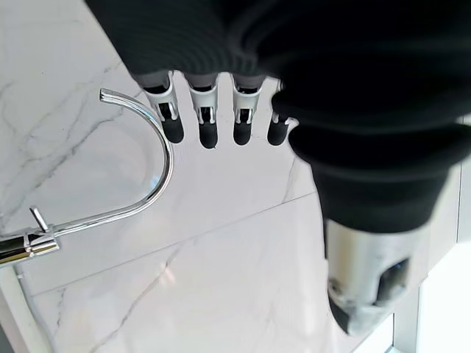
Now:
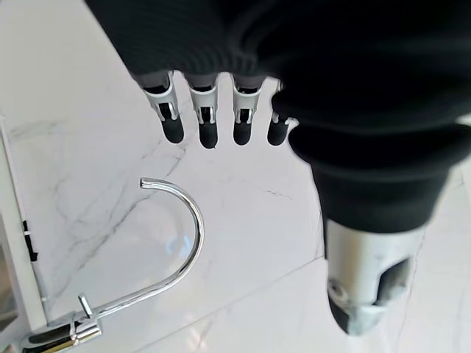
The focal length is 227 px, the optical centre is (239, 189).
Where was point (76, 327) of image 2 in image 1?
[31, 240]
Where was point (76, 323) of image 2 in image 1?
[31, 236]
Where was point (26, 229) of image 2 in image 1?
out of view
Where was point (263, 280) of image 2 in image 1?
[231, 217]
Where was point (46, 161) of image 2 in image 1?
out of view
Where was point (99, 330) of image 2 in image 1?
[57, 245]
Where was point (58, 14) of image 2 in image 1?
out of view
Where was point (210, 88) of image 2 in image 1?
on the gripper
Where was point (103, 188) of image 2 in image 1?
[58, 102]
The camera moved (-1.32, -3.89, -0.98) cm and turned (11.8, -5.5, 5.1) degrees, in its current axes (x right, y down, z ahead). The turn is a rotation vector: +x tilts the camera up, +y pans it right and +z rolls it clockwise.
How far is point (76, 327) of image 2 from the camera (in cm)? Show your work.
In image 1: (31, 240)
Lens distortion: small
Without the rotation = (31, 240) rotated by (-11.8, 5.5, -5.1) degrees = (62, 304)
Parallax in y = 304 − 327 = -23 px
Pixels from centre = 304 − 189 = 115 px
Depth = (focal length × move down − pixels from centre × move ahead) ÷ parallax = (227 × (-3.89) − 115 × (-0.98)) ÷ (-23) = (-883.03 − (-112.7)) ÷ (-23) = -770.33 ÷ (-23) = 33.5 cm
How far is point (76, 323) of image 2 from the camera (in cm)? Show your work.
In image 1: (31, 236)
Lens distortion: small
Without the rotation = (31, 236) rotated by (-11.8, 5.5, -5.1) degrees = (62, 299)
Parallax in y = 299 − 323 = -24 px
Pixels from centre = 299 − 189 = 110 px
Depth = (focal length × move down − pixels from centre × move ahead) ÷ parallax = (227 × (-3.89) − 110 × (-0.98)) ÷ (-24) = (-883.03 − (-107.8)) ÷ (-24) = -775.23 ÷ (-24) = 32.3 cm
